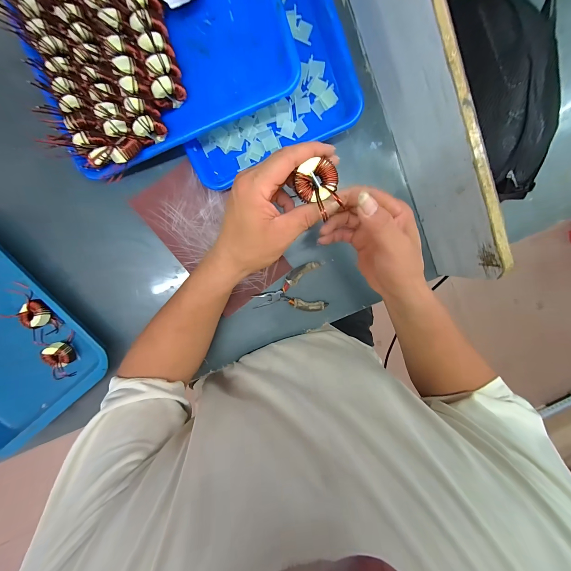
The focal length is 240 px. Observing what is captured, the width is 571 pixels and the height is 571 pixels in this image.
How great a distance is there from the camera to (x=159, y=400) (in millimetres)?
298

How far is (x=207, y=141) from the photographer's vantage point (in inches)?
14.50

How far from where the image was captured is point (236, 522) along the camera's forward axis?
0.579 ft

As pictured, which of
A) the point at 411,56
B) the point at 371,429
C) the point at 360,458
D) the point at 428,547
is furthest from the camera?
the point at 411,56

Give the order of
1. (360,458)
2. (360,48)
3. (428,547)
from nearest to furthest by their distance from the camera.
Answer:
1. (428,547)
2. (360,458)
3. (360,48)

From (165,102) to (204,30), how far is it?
0.343 feet

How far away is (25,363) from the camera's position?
445 mm

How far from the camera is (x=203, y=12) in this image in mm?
310

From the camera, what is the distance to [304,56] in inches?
13.29

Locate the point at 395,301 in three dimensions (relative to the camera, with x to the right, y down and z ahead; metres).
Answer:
(0.133, 0.019, 0.295)

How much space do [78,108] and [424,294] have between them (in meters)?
0.490

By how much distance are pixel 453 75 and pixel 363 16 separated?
0.188 metres

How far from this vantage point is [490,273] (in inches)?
12.78

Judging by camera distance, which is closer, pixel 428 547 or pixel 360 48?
pixel 428 547

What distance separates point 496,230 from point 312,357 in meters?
0.284

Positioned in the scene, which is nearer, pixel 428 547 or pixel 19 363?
pixel 428 547

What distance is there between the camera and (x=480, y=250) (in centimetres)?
32.5

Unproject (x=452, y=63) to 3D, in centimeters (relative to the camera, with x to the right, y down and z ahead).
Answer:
(18.1, -24.1, 26.5)

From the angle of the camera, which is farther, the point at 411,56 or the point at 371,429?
the point at 411,56

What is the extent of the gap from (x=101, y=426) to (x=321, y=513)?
0.247m

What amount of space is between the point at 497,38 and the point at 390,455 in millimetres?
530

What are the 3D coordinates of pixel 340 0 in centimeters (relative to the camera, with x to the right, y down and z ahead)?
(8.2, -42.2, 36.3)

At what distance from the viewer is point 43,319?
0.371 meters
